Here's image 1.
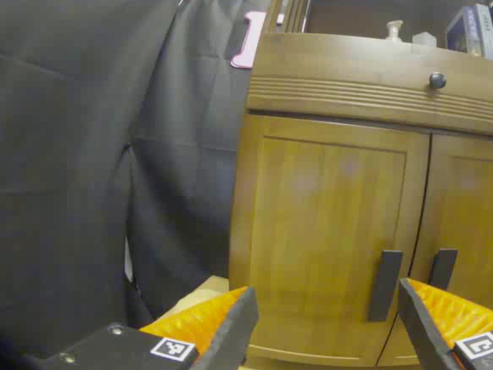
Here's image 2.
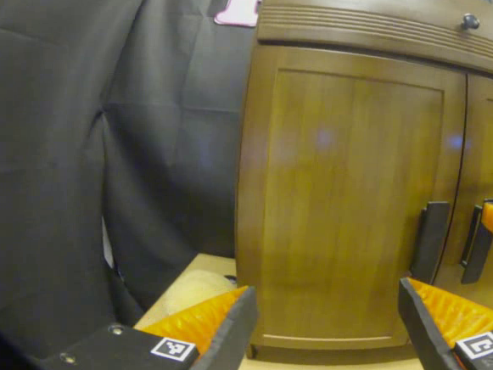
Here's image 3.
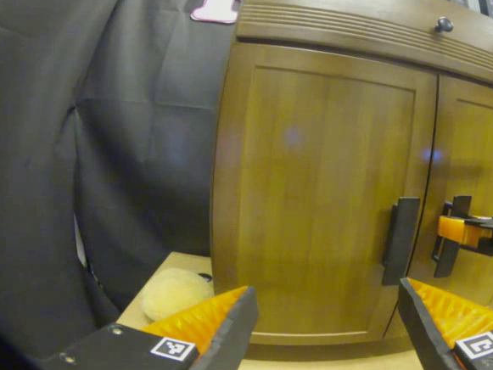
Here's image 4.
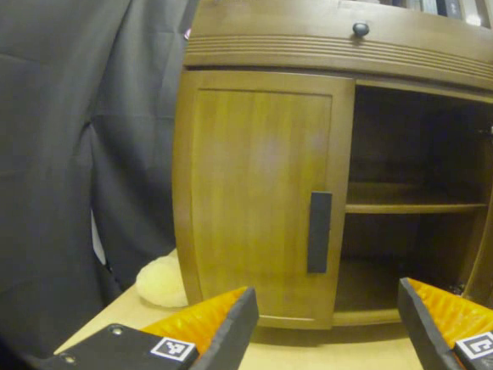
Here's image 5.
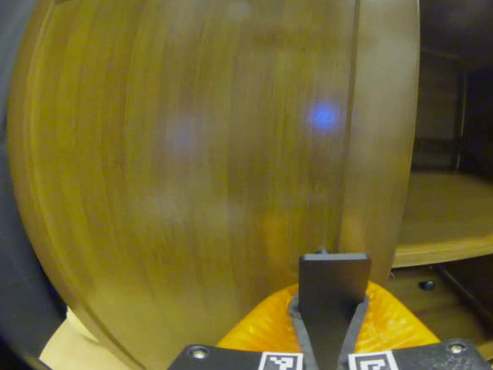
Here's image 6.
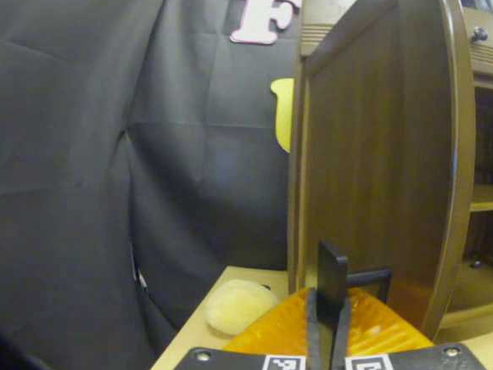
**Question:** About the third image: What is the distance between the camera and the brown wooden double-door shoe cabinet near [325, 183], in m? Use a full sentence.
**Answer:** Seen from the camera, the brown wooden double-door shoe cabinet near [325, 183] lies at a depth of 0.325 meters.

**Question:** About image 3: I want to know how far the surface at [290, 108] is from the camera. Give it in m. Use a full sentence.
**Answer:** The estimated depth of the surface at [290, 108] from the camera is 0.308 meters.

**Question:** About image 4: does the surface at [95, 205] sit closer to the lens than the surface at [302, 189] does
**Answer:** no

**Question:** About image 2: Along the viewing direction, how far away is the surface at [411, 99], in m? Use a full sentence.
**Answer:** The surface at [411, 99] lies at roughly 0.277 meters from the camera.

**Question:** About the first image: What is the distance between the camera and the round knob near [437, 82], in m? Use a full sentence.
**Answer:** Measured from the camera, the round knob near [437, 82] is 0.309 meters away.

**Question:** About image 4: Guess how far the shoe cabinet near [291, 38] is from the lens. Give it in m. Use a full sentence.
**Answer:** The depth of the shoe cabinet near [291, 38] is 0.413 meters.

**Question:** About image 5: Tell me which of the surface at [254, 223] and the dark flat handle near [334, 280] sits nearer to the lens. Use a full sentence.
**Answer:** The nearer to the camera, of the surface at [254, 223] and the dark flat handle near [334, 280], is the dark flat handle near [334, 280].

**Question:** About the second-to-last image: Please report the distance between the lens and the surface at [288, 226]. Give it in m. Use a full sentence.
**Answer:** The distance between the camera and the surface at [288, 226] comes out to 0.133 meters.

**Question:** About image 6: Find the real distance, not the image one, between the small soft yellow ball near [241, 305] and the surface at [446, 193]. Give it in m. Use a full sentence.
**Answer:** The small soft yellow ball near [241, 305] and the surface at [446, 193] are 0.595 meters apart.

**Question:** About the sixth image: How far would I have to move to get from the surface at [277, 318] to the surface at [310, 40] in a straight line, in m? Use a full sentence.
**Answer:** The distance from the surface at [277, 318] to the surface at [310, 40] is 0.398 meters.

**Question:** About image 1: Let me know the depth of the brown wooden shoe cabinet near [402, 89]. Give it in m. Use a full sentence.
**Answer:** From where the picture was taken, the brown wooden shoe cabinet near [402, 89] is about 0.339 meters away.

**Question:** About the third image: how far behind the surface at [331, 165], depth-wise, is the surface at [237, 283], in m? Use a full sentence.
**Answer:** The depth of the surface at [237, 283] exceeds that of the surface at [331, 165] by 0.048 meters.

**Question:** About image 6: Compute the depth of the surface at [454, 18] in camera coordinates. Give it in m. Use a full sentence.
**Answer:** The camera sees the surface at [454, 18] at a depth of 0.091 meters.

